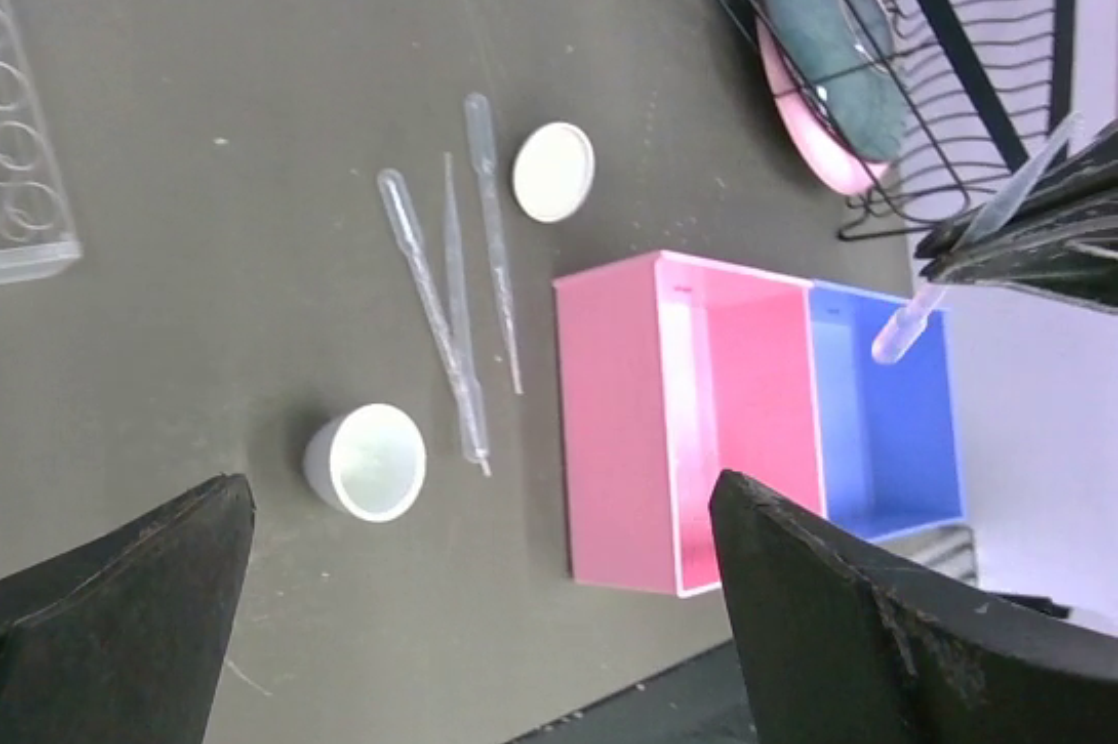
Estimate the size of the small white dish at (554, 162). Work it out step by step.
True size ≈ 5.2 cm
Edge pixels: (553, 124), (553, 222)
Apparent size = 222 − 124 = 98 px
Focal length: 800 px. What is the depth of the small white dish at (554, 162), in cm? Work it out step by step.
Distance from the camera = focal length × true size / apparent size = 800 × 5.2 / 98 = 42.4 cm
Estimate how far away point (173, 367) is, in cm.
30.5
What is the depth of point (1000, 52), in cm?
70.5
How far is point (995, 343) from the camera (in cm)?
78.0
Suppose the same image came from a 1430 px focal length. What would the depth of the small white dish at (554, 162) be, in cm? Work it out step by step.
Distance from the camera = focal length × true size / apparent size = 1430 × 5.2 / 98 = 75.9 cm
